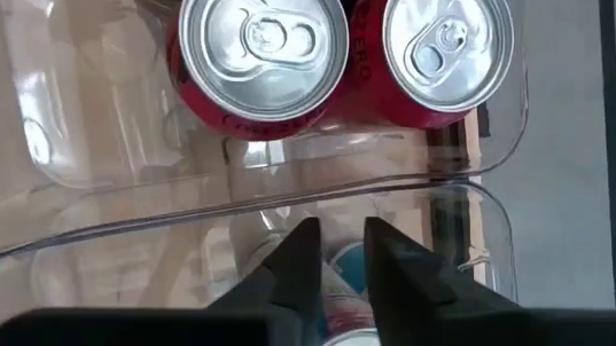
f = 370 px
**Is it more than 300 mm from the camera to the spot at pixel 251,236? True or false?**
False.

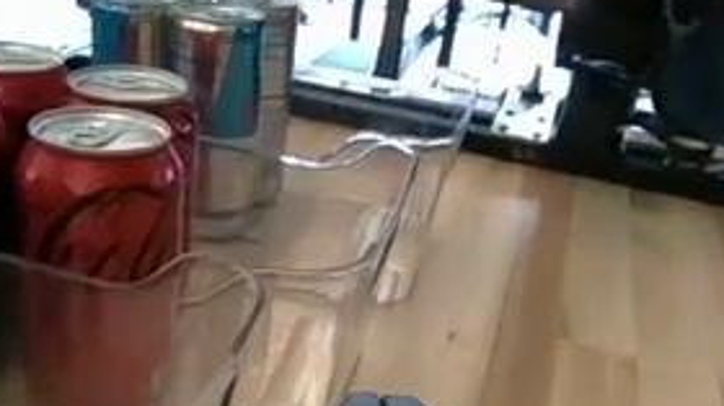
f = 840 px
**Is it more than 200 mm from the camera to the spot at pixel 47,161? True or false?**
True.

